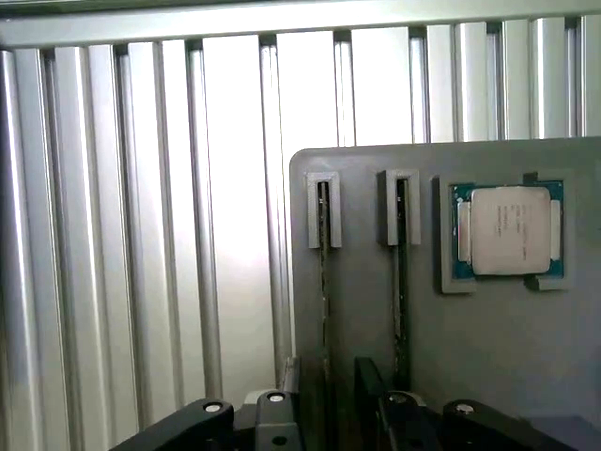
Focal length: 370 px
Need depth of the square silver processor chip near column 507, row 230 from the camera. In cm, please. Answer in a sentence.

The z-distance from the camera to the square silver processor chip near column 507, row 230 is 17.5 cm.

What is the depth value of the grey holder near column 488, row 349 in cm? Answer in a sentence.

The camera's distance to the grey holder near column 488, row 349 comes out to 19.1 cm.

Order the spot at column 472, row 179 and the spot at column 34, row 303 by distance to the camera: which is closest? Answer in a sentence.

When the spot at column 472, row 179 and the spot at column 34, row 303 are compared by distance to the camera, the closer is the spot at column 472, row 179.

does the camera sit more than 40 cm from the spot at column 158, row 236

no

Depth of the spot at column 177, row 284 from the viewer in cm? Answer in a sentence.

In camera coordinates, the spot at column 177, row 284 has a depth of 20.6 cm.

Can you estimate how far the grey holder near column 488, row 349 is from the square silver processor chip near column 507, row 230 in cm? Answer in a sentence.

The actual distance between the square silver processor chip near column 507, row 230 and the grey holder near column 488, row 349 is close to 6.4 cm.

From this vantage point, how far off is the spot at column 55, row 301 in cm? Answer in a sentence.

In camera coordinates, the spot at column 55, row 301 has a depth of 20.6 cm.

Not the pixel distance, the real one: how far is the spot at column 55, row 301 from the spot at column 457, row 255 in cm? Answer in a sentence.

The estimated distance from the spot at column 457, row 255 to the spot at column 55, row 301 is 21.8 cm.

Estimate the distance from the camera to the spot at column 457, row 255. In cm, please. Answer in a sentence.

The spot at column 457, row 255 is at a depth of 18.0 cm.

